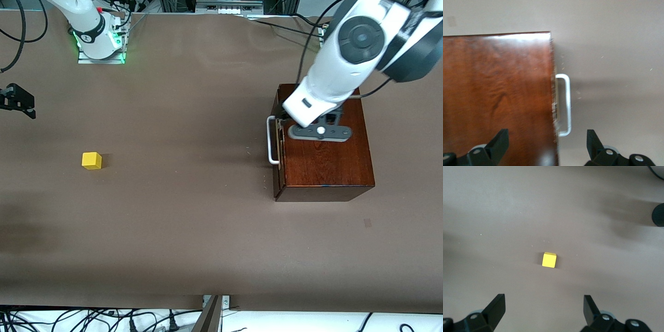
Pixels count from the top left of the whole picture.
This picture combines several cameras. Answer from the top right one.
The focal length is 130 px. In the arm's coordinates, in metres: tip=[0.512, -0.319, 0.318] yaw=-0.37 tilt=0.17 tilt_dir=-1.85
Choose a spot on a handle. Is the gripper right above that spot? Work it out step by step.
Handle: pixel (568, 104)
Going straight down, the gripper lands at: (548, 100)
Error right in the picture ≈ 0.066 m
Error up in the picture ≈ -0.097 m
Picture right, in the arm's axes = (cos(yaw), sin(yaw)) = (cos(-0.37), sin(-0.37)) = (0.932, -0.362)
Picture up, in the arm's axes = (-sin(yaw), cos(yaw)) = (0.362, 0.932)
Move = error right × picture right + error up × picture up = 0.066 × (0.932, -0.362) + (-0.097) × (0.362, 0.932) = (0.026, -0.114) m
Target = tip + move = (0.512, -0.319) + (0.026, -0.114) = (0.538, -0.433) m
Length of the move = √(0.026² + (-0.114)²) = 0.117 m
Lined up (within 0.02 m)? 0.117 ≥ 0.02, so no
